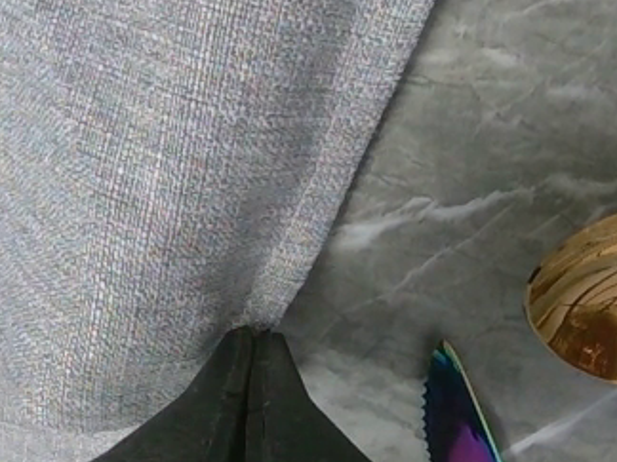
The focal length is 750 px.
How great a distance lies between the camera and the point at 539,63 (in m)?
0.12

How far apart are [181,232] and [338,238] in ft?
0.10

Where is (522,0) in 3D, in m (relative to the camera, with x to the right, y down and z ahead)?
(0.034, -0.036, 0.120)

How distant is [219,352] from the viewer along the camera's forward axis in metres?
0.13

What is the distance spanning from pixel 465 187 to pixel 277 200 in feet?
0.12

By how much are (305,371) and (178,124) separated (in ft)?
0.20

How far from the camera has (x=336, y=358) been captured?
0.527 feet

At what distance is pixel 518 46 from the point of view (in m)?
0.12

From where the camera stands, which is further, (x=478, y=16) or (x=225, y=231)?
(x=225, y=231)

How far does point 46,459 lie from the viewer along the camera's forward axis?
197 mm

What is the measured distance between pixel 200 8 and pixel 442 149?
4.8cm

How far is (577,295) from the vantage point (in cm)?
11.1

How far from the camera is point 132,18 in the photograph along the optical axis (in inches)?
5.16

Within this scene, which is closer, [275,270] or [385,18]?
[385,18]

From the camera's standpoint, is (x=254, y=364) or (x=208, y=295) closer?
(x=254, y=364)

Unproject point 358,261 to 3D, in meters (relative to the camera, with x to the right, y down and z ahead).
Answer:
(0.010, 0.006, 0.148)

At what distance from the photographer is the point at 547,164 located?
13.1 centimetres

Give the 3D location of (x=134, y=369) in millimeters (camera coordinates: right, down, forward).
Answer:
(-39, 31, 167)

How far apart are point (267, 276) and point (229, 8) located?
55mm

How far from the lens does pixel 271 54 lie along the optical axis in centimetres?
12.7

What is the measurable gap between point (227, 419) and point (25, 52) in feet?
0.28
